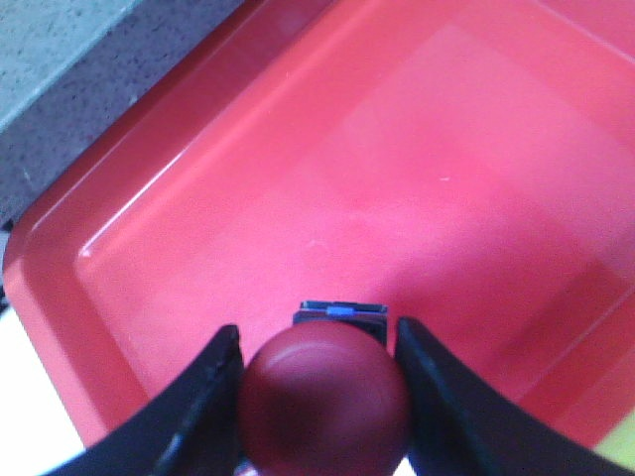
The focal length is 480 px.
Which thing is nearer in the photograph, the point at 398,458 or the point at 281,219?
the point at 398,458

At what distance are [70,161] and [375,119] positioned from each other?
0.499 ft

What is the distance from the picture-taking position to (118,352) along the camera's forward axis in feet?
0.83

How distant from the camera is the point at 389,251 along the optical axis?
0.23 metres

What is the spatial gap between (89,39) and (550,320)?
220 mm

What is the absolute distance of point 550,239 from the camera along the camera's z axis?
0.686 feet

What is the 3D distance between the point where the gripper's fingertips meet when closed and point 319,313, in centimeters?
1.2

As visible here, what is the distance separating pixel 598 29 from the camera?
227 mm

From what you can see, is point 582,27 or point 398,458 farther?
point 582,27

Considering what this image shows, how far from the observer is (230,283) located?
24.6cm

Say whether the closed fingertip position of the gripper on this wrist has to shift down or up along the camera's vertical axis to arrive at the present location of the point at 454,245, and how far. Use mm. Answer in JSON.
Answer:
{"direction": "up", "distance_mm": 24}

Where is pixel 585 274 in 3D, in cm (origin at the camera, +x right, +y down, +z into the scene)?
(10.9, 1.9, 20.2)

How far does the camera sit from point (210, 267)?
25.2cm

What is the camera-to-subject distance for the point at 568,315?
199 millimetres

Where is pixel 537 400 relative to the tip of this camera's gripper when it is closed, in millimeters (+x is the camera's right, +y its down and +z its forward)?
(83, 35, 72)

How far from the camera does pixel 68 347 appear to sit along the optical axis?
0.25 metres

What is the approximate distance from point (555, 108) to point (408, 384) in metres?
0.18

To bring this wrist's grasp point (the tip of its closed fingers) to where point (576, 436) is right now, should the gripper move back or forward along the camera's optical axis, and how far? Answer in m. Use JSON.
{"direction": "forward", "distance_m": 0.048}

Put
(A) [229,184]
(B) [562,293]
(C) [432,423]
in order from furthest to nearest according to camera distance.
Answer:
(A) [229,184]
(B) [562,293]
(C) [432,423]

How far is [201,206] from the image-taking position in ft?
0.86

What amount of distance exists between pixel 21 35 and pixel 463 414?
0.732 feet

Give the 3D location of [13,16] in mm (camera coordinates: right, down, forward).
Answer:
(-131, -90, 207)

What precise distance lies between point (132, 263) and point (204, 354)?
187mm

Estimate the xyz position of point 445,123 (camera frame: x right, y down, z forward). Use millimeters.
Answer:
(61, -51, 237)

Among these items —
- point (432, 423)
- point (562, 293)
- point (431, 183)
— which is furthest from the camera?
point (431, 183)

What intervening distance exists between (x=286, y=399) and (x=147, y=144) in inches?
8.07

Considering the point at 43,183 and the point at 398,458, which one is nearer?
the point at 398,458
